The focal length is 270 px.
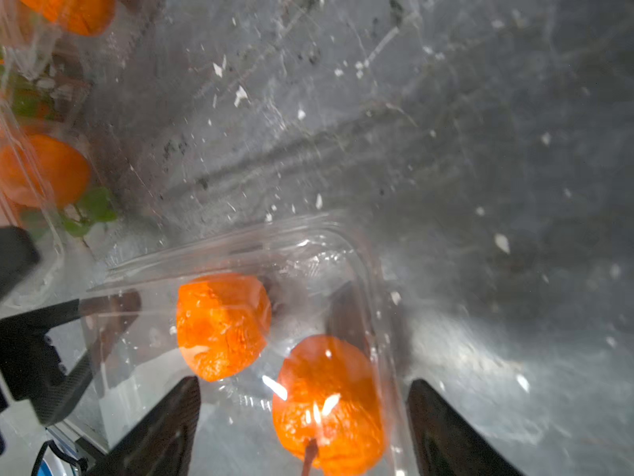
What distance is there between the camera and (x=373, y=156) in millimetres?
130

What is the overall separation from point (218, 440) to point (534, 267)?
0.834 feet

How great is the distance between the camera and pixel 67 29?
179 mm

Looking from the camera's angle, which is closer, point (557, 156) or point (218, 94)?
point (557, 156)

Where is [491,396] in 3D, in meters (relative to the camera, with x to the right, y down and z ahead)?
(0.078, 0.067, 0.123)

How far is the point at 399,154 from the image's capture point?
125 millimetres

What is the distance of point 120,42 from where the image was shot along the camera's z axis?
20.8cm

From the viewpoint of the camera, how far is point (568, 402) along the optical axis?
110 millimetres

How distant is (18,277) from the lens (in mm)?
83

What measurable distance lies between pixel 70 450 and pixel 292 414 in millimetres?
550

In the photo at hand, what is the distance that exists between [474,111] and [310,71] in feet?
0.261

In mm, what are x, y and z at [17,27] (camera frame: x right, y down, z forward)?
(-203, -133, 172)

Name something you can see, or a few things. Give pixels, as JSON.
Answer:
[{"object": "clear clamshell container", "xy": [364, 272]}]

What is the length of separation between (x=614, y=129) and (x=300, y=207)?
12.6 cm

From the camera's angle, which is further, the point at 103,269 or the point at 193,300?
the point at 103,269

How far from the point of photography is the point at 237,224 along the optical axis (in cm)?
18.0

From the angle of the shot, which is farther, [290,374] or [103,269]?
[103,269]

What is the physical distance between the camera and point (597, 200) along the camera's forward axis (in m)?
0.097
